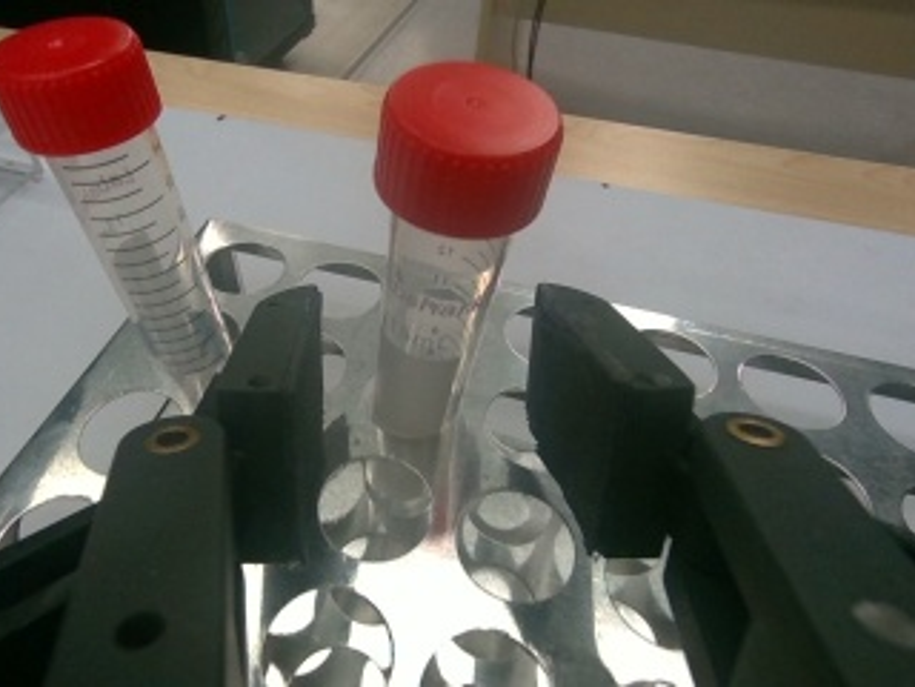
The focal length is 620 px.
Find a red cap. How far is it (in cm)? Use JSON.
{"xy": [64, 70], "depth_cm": 7.9}
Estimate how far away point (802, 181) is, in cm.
33.5
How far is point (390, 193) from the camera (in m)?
0.074
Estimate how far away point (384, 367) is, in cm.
9.9
